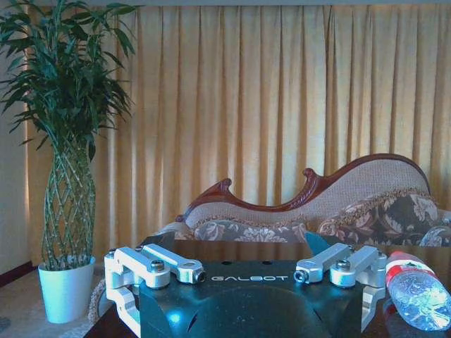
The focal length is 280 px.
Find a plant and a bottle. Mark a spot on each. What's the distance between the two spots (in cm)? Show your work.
Plant: pixel (63, 84), depth ~ 164.7 cm
Bottle: pixel (421, 299), depth ~ 34.8 cm
Gap across the image ~ 140.3 cm
Depth gap = 164.7 - 34.8 = 129.9 cm
Distance = sqrt(gap across the image**2 + depth gap**2) = sqrt(140.3**2 + 129.9**2) = 191.2 cm
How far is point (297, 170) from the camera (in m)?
2.402
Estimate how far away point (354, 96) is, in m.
2.397
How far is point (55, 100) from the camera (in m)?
1.642
